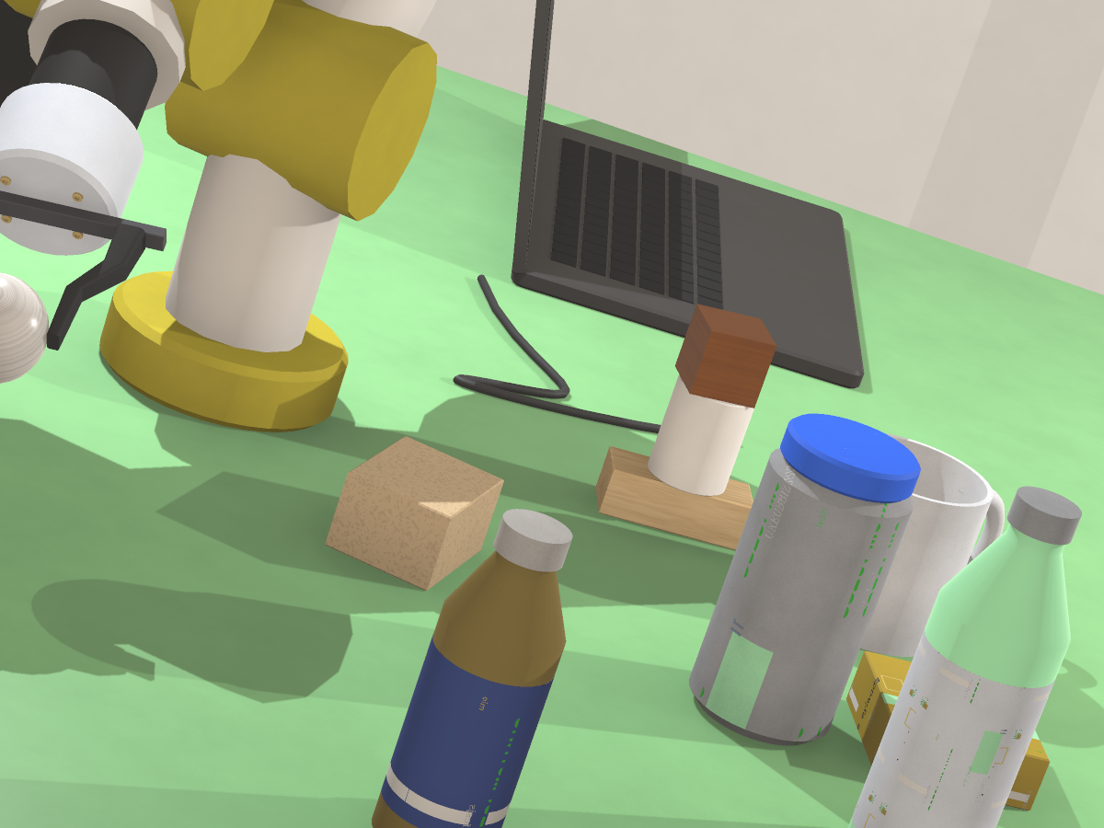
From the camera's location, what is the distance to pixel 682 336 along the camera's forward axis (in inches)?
89.66

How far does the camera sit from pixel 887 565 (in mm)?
1753

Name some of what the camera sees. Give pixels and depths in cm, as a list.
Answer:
- cube (725, 356): 194.1 cm
- laptop (677, 241): 241.0 cm

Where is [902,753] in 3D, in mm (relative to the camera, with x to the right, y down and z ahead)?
(155, 150, 1658)

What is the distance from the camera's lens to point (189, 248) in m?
1.934

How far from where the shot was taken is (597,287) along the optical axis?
2276 mm

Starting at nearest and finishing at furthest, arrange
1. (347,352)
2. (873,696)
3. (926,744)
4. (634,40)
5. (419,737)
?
(419,737) → (926,744) → (873,696) → (347,352) → (634,40)

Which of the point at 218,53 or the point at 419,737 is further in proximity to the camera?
the point at 218,53

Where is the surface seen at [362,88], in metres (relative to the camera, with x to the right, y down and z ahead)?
(-0.094, -0.162, 1.867)

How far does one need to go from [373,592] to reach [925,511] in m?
0.293

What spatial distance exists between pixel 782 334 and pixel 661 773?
63.9 cm

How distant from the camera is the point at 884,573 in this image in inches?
69.11

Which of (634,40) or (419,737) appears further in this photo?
(634,40)

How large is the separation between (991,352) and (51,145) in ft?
2.996

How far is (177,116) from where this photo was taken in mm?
1902

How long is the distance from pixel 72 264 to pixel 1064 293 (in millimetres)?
832

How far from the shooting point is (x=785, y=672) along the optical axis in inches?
69.06

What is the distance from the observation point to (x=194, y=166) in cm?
228.7
